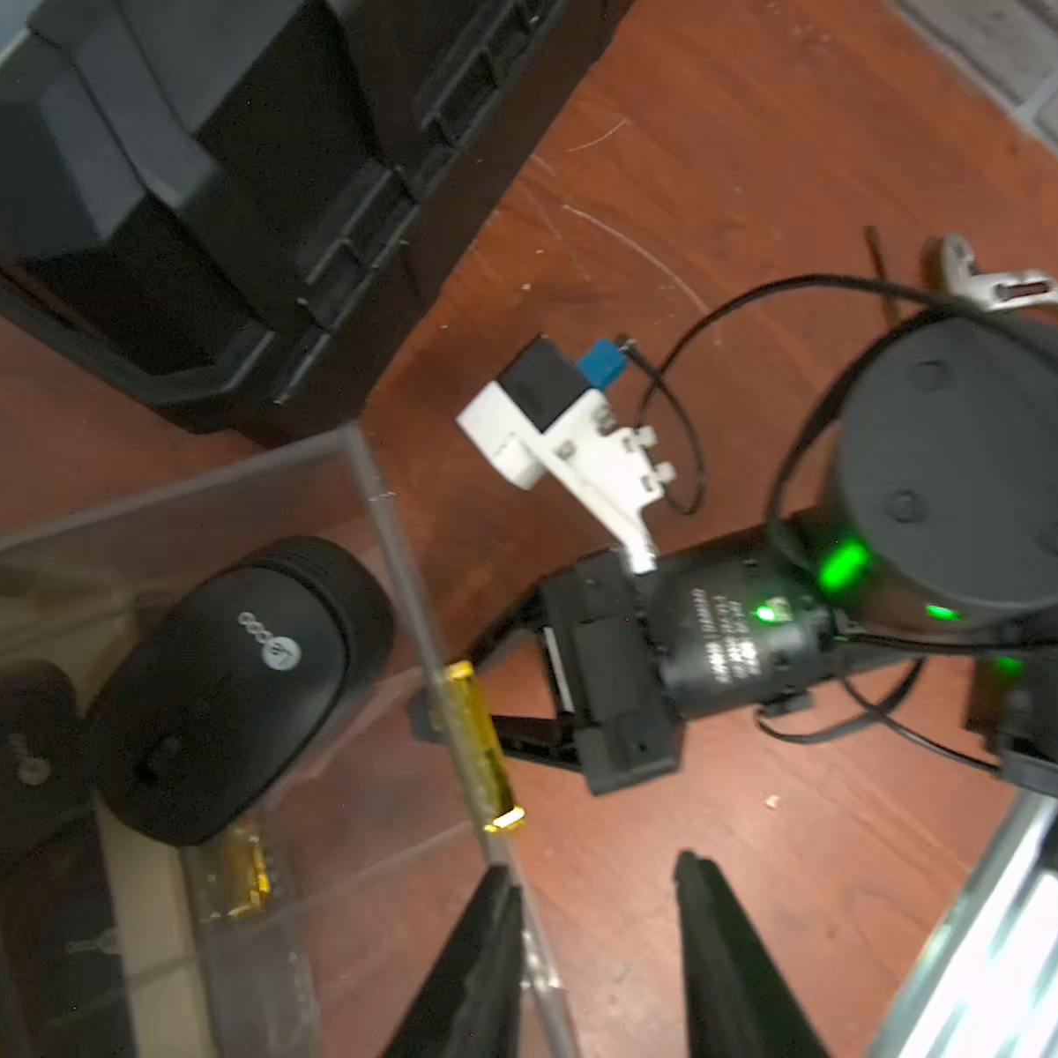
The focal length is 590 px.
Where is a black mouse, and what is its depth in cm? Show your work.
Position in the image: (263, 659)
Edge pixels: (167, 613), (299, 753)
Apparent span = √((299 - 167)² + (753 - 613)²) = 192 px
Actual span ≈ 5.7 cm
Depth = focal length · actual span / apparent span = 590 · 5.7 / 192 = 17.5 cm
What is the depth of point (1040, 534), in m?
0.113
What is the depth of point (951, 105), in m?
0.405
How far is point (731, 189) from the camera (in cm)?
36.8
